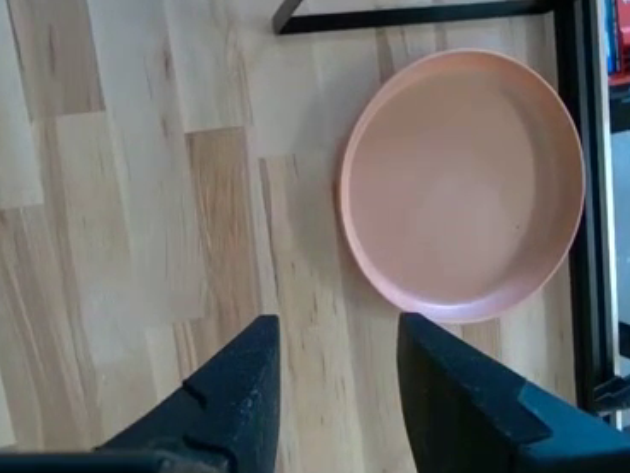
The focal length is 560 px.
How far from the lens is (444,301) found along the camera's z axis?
410mm

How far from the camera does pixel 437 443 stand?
0.084 m

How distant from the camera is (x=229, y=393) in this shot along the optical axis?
70 millimetres

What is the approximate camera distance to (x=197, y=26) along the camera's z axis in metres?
0.339

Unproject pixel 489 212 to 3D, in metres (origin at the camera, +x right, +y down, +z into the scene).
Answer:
(0.127, -0.017, 0.413)

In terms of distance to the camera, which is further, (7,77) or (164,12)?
(164,12)

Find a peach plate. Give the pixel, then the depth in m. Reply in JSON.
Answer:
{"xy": [461, 186], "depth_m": 0.404}

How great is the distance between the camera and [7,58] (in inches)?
12.19

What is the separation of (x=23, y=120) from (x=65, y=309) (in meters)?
0.116

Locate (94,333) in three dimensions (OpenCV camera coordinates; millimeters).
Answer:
(-138, 61, 339)

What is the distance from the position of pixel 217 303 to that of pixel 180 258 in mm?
38

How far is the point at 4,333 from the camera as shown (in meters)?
0.324

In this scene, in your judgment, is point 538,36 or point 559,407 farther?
point 538,36

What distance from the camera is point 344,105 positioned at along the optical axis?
372 mm

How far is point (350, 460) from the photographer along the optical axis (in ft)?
1.319

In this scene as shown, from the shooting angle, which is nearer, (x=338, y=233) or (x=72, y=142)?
(x=72, y=142)

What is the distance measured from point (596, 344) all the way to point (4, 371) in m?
0.425

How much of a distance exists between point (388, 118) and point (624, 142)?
1.356m
